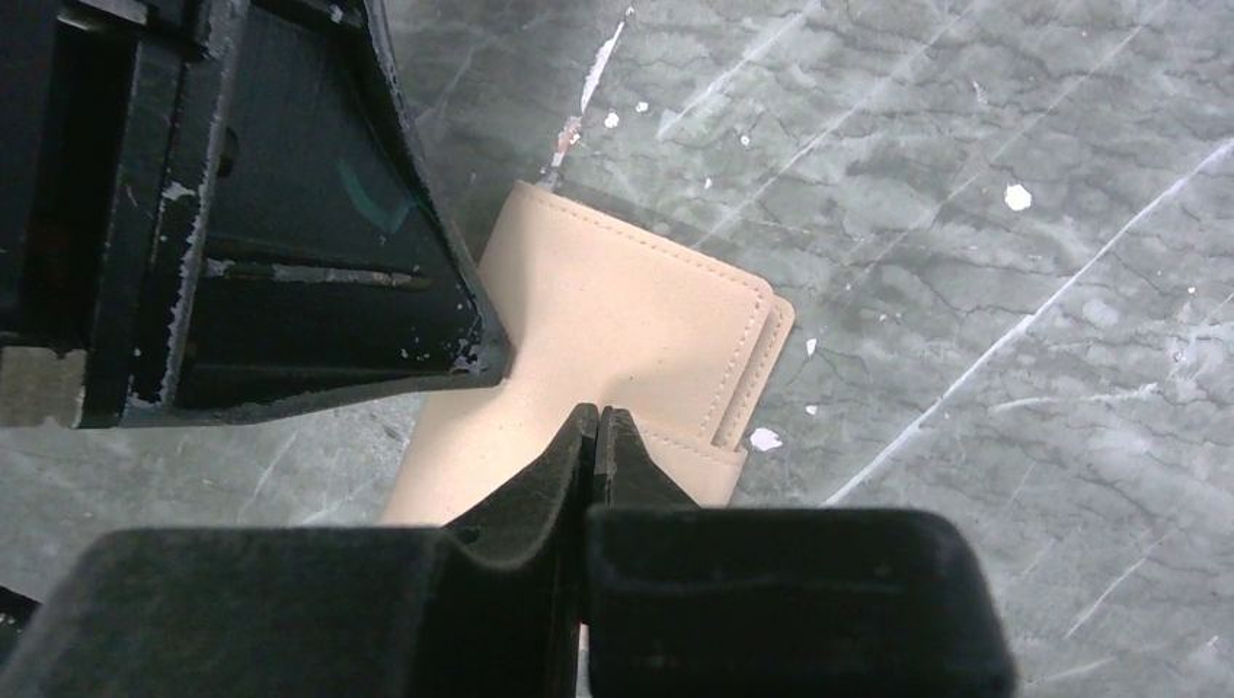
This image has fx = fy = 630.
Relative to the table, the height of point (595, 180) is 0 mm.
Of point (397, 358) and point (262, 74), point (397, 358) is lower.
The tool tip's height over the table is 27 mm.
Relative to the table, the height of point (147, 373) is 94 mm.
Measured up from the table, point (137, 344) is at 96 mm.
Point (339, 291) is 61 mm above the table.
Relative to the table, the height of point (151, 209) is 97 mm.
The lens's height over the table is 174 mm.
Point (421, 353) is 42 mm above the table.
